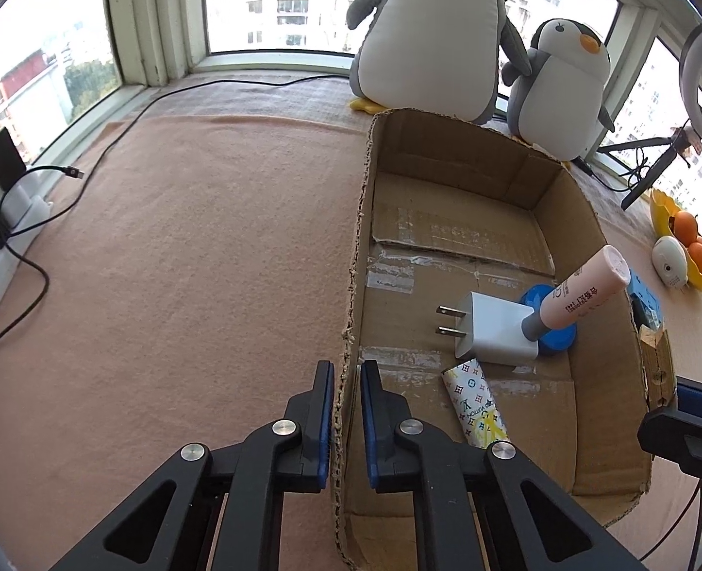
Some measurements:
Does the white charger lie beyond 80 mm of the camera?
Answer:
yes
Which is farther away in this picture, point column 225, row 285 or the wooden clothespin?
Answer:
I don't see the wooden clothespin anywhere in the frame.
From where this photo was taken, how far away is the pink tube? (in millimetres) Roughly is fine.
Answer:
102 mm
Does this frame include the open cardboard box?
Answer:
yes
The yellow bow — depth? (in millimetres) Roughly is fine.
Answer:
I can't answer that: there isn't a yellow bow in the photo.
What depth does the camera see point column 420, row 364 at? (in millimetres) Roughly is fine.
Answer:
155 mm
